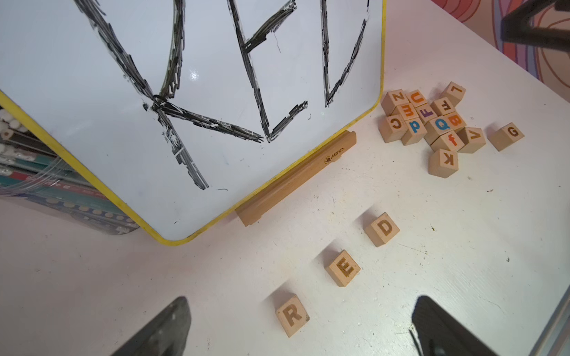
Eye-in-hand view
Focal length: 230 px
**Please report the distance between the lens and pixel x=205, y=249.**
Looks like 31.3 cm.

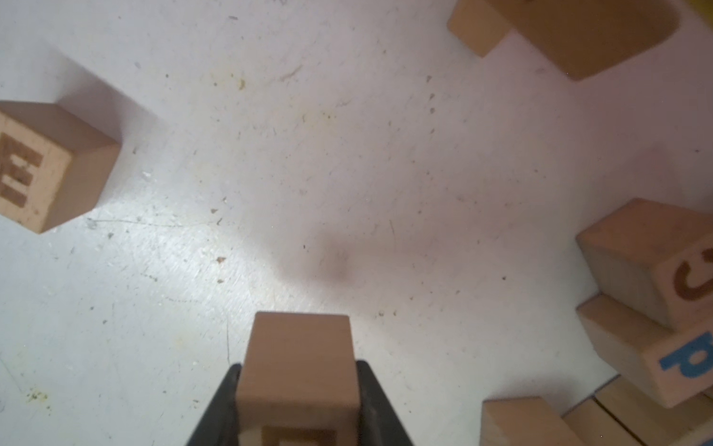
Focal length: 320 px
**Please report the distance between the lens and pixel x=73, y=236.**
Looks like 11.7 cm.

